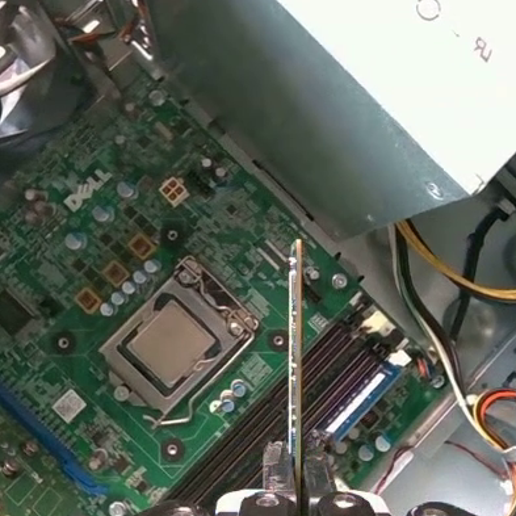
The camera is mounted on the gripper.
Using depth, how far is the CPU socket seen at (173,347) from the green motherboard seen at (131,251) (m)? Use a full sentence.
Measured point to point, the CPU socket seen at (173,347) and the green motherboard seen at (131,251) are 0.052 m apart.
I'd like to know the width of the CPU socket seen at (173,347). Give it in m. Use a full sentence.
Measured across, the CPU socket seen at (173,347) comes to 0.071 m.
